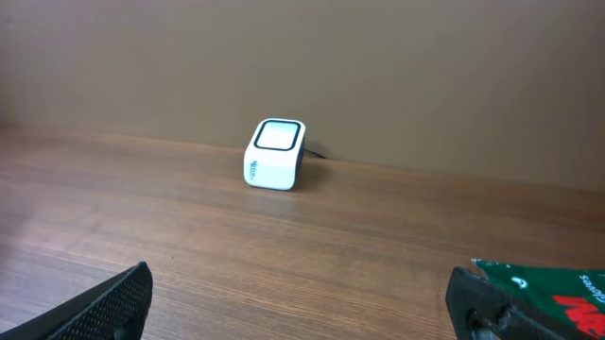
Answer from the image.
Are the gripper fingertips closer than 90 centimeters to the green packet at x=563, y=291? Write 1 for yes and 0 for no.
1
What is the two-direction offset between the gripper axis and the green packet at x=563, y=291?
right: 28.3 centimeters, down: 18.3 centimeters
